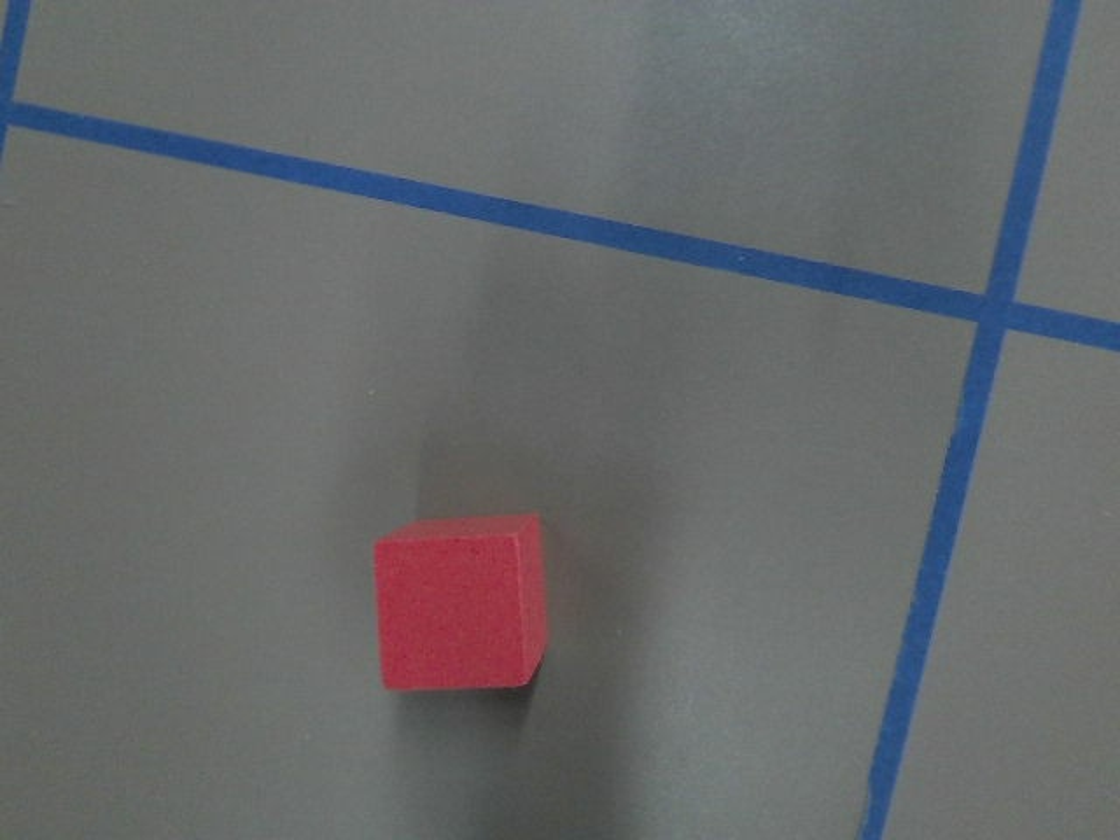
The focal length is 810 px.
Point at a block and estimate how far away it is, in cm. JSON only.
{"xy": [461, 581], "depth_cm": 27.1}
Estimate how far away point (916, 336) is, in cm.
30.0
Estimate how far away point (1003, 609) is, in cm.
29.9
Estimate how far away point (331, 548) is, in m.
0.328
